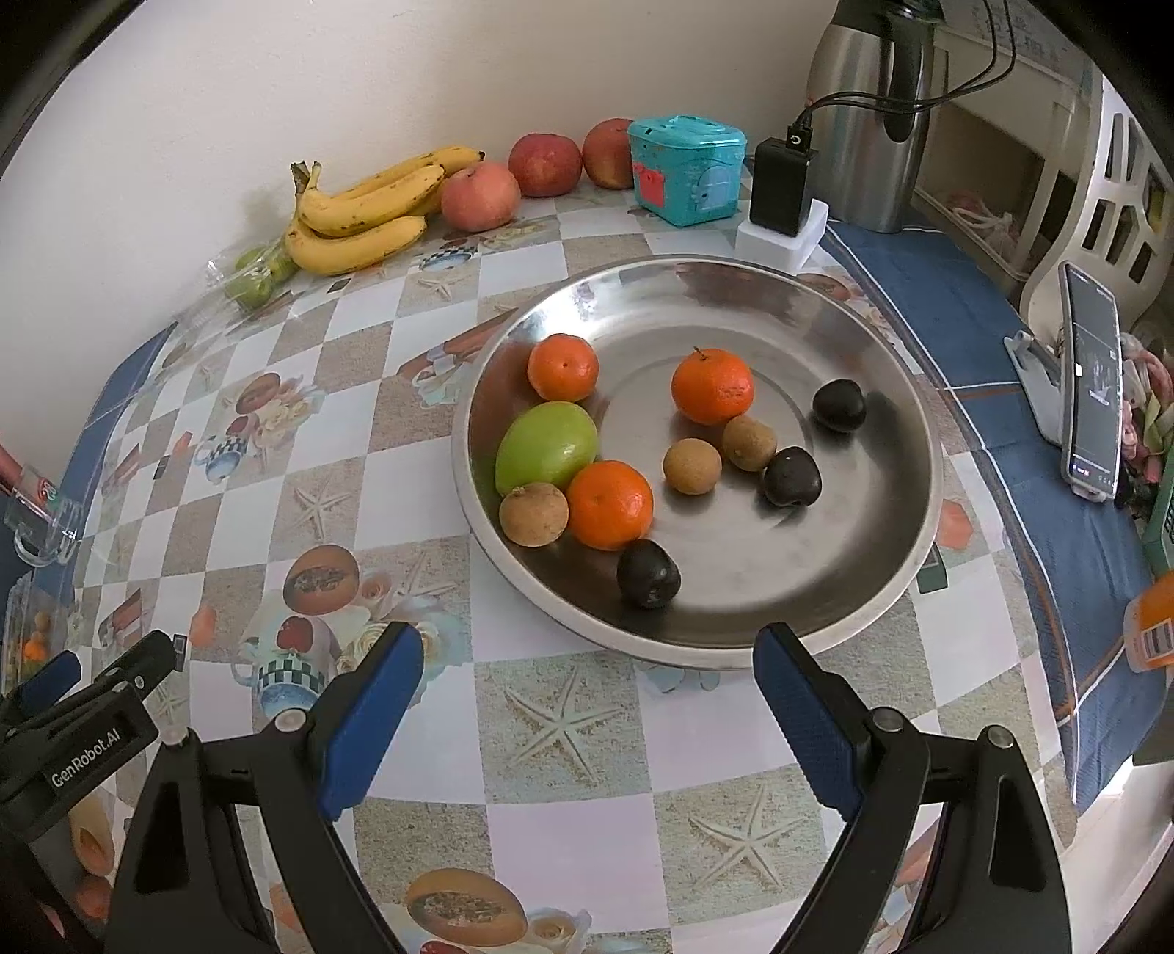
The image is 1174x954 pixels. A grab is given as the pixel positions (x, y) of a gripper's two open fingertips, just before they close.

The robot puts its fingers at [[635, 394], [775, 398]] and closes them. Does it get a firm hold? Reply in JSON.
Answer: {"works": true}

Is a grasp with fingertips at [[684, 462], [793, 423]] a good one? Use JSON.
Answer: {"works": false, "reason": "blocked"}

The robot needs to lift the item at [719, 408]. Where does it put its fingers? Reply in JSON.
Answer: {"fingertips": [[638, 429], [762, 376]]}

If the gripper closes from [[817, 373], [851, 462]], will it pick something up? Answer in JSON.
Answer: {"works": true}

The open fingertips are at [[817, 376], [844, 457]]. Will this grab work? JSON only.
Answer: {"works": true}

